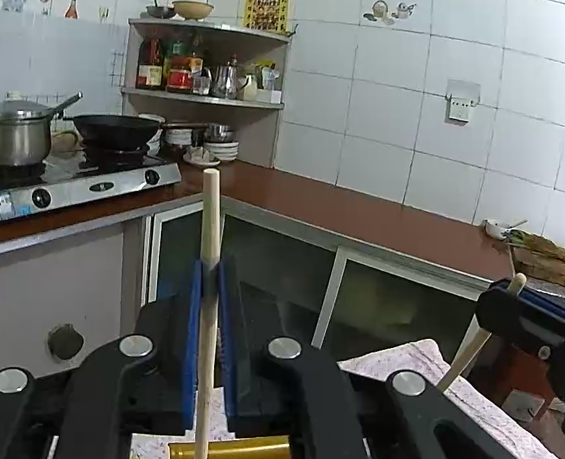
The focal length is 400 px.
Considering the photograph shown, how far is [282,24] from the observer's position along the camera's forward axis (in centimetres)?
177.2

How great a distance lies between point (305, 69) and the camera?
1.782m

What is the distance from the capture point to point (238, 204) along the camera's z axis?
142.6 cm

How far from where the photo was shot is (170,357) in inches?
3.14

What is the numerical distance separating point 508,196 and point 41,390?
1.777 m

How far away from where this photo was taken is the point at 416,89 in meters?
1.586

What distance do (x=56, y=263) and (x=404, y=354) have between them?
92.4 centimetres

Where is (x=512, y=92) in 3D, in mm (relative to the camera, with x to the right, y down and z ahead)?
(983, -511, 1397)

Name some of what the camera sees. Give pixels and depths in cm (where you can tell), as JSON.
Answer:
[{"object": "gas stove", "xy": [73, 180], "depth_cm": 100.9}, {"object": "pale wooden chopstick", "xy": [203, 375]}, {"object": "corner shelf", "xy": [209, 70], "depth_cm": 180.3}, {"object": "kitchen counter", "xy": [339, 213], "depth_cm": 147.6}]

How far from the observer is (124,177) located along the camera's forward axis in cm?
117.2

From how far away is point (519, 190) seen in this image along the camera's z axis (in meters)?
1.484

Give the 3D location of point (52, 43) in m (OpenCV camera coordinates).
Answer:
(-0.867, -0.703, 1.225)

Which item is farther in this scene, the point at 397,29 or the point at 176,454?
the point at 397,29

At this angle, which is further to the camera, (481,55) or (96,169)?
(481,55)

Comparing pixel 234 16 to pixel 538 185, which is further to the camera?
pixel 234 16

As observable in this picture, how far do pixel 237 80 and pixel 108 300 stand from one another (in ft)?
3.596

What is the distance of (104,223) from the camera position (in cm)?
103.8

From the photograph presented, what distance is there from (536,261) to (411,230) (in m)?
0.498
